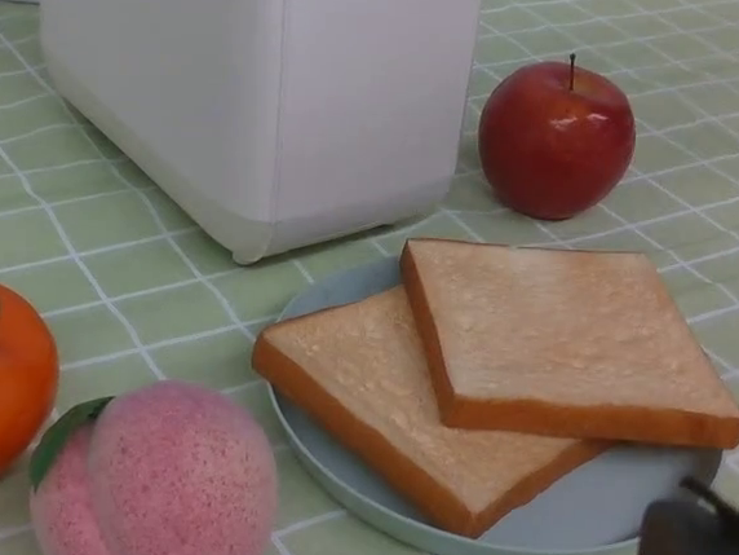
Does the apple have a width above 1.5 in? yes
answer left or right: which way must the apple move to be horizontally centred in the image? left
